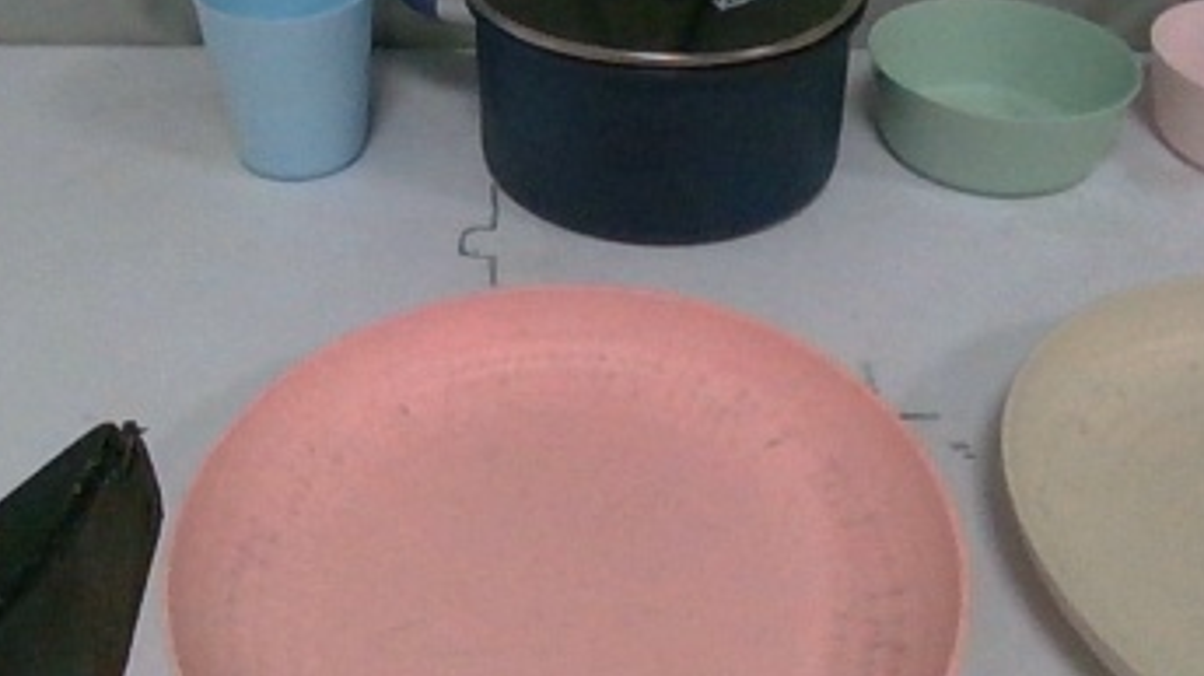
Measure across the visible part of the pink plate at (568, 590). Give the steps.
True span ≈ 22.1 cm
Opposite edges: (166, 602), (964, 602)
Span in pixels = 964 - 166 = 798 px
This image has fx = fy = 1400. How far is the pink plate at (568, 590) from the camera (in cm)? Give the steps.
Depth = focal length · true span / span in pixels = 1400 · 22.1 / 798 = 38.8 cm
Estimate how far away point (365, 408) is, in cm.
46.8
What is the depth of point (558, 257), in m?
0.568
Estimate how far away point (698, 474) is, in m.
0.460
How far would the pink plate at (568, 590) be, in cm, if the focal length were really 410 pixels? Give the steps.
Depth = focal length · true span / span in pixels = 410 · 22.1 / 798 = 11.4 cm
